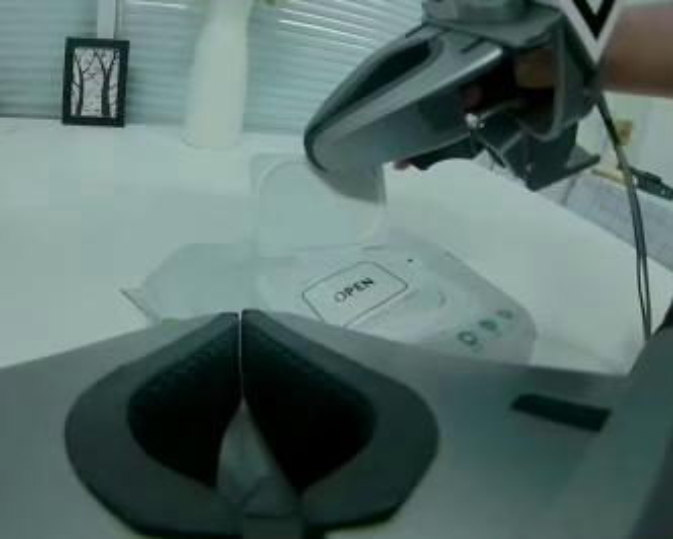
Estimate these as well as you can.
Operator: How far is the lid located at (301, 211) from me, looking through this camera? Give it in centimetres.
Robot: 16.5
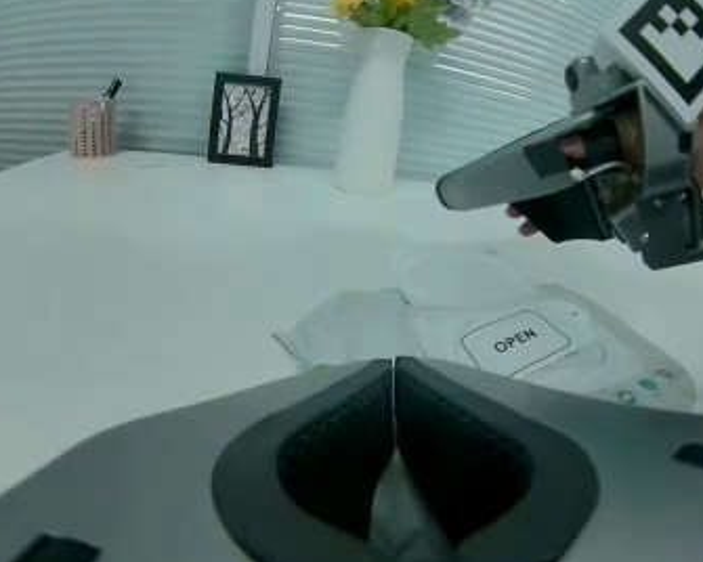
Operator: How far is the spot at pixel (332, 17) from me, looking through this camera? Give it in centimetres.
Robot: 44.0
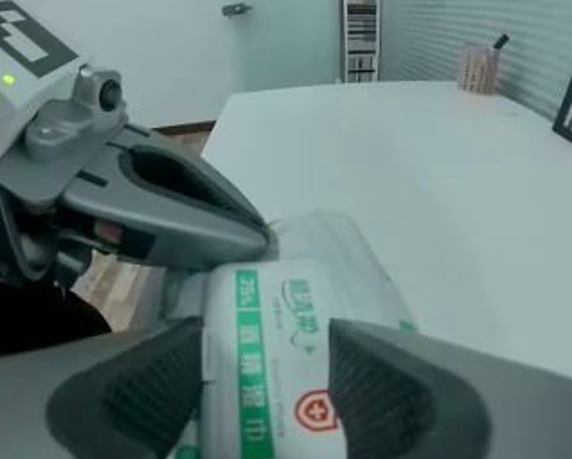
Operator: How far is the white lid located at (270, 344) from me, looking through this camera? Give it in centimetres.
Robot: 11.3
